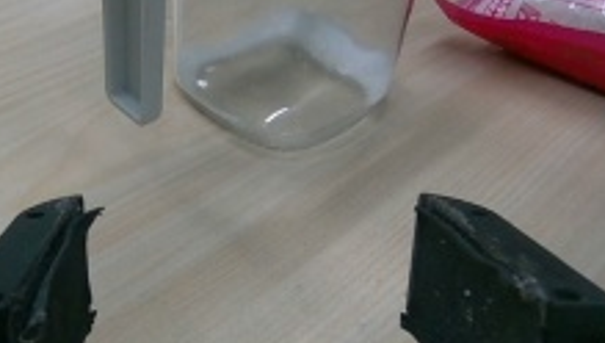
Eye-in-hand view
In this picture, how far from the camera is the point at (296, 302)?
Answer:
I'd estimate 17 cm.
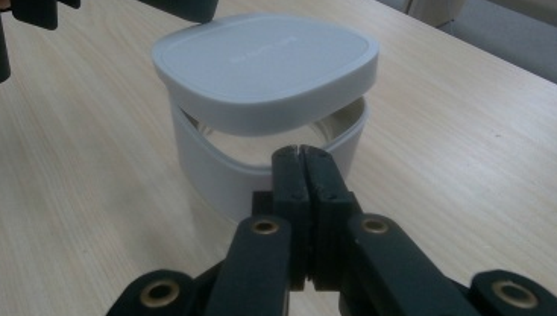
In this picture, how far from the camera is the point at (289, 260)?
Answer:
I'd estimate 6 cm.
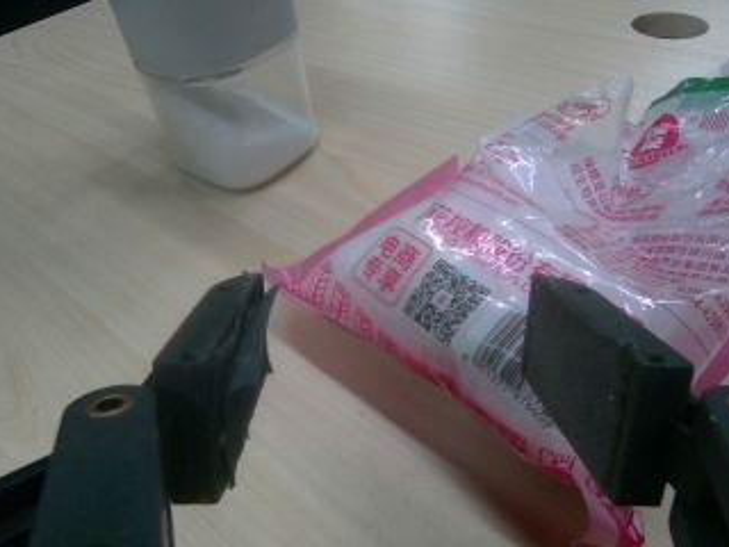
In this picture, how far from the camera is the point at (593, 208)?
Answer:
I'd estimate 19 cm.
